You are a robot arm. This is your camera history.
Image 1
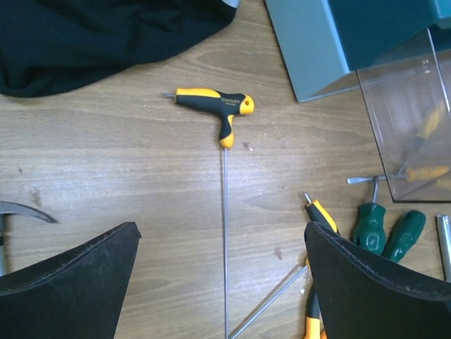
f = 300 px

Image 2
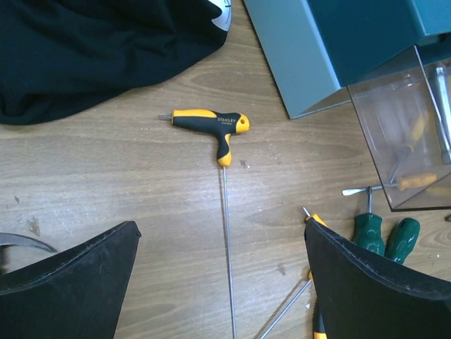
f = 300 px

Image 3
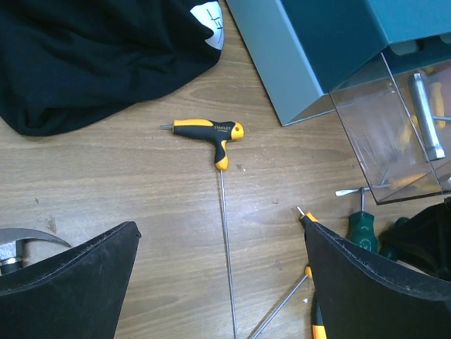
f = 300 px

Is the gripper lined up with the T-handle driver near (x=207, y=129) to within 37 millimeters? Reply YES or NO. NO
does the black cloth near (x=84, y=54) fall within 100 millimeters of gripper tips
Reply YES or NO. NO
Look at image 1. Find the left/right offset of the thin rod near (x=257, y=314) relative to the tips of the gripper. right by 32 millimeters
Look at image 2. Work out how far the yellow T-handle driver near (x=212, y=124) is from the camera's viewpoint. ~292 millimeters
